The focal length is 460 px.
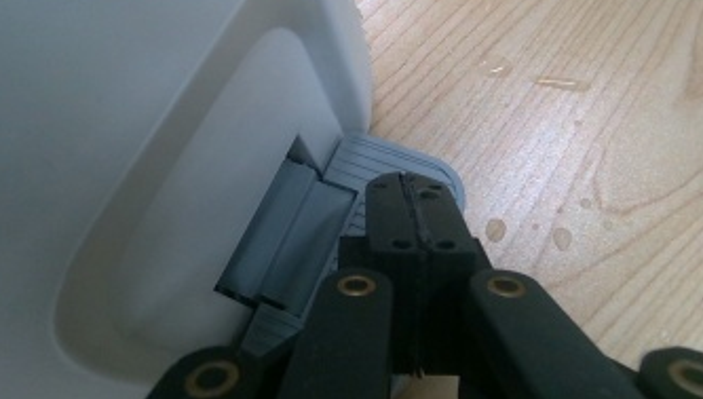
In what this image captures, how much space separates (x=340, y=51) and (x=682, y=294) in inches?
3.86

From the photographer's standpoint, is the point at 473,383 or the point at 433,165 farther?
the point at 433,165

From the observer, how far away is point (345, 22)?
104mm

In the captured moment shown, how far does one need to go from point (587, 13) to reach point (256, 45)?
0.381ft

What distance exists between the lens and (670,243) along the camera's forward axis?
0.364ft

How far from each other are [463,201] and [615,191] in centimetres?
4.0

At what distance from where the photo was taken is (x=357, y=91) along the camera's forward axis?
0.12 meters

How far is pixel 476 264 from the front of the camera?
2.98 inches

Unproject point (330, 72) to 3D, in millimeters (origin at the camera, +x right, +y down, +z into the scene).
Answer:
(-5, -31, 111)

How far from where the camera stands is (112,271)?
68 mm

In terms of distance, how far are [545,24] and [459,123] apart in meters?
0.05

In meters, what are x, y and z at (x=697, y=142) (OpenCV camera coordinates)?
(0.092, -0.015, 0.120)

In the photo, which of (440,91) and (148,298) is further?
(440,91)

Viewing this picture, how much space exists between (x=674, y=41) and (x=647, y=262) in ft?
0.23

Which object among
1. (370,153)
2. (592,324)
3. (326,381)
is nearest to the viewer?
(326,381)

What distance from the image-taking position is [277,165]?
0.11m

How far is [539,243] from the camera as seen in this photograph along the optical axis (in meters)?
0.12

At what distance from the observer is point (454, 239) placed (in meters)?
0.08

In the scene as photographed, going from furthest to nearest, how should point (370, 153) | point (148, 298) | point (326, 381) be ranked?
point (370, 153), point (148, 298), point (326, 381)

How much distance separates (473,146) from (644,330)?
0.06 meters

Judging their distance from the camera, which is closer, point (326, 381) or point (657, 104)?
point (326, 381)

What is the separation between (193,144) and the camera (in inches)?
3.06

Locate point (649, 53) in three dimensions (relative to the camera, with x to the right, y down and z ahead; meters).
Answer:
(0.089, -0.044, 0.134)
